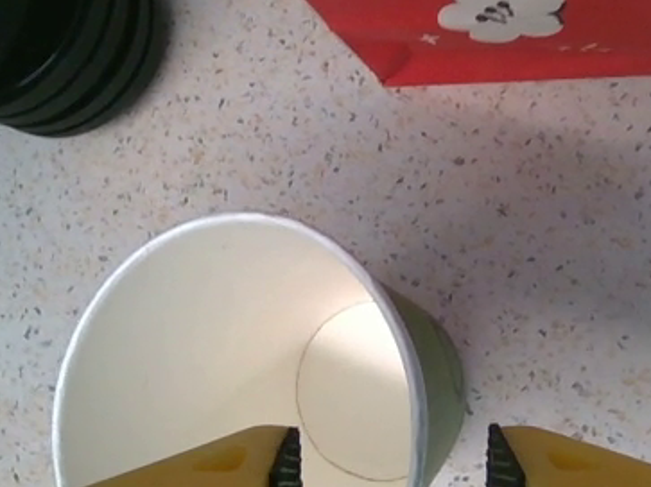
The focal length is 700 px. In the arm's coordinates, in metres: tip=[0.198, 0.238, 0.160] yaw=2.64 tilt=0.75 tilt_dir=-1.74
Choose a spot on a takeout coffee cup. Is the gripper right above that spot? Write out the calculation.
Takeout coffee cup: at (239, 323)
Going straight down, the gripper lands at: (527, 406)
Offset right in the picture ≈ -0.077 m
Offset up in the picture ≈ 0.026 m
Picture right, in the arm's axes = (cos(yaw), sin(yaw)) = (cos(2.64), sin(2.64)) = (-0.877, 0.481)
Picture up, in the arm's axes = (-sin(yaw), cos(yaw)) = (-0.481, -0.877)
Move = offset right · picture right + offset up · picture up = -0.077 · (-0.877, 0.481) + 0.026 · (-0.481, -0.877) = (0.055, -0.060) m
Target = tip + move = (0.198, 0.238) + (0.055, -0.060) = (0.253, 0.178) m
Length of the move = √(0.055² + (-0.060)²) = 0.081 m
Lined up (within 0.02 m)? 0.081 ≥ 0.02, so no
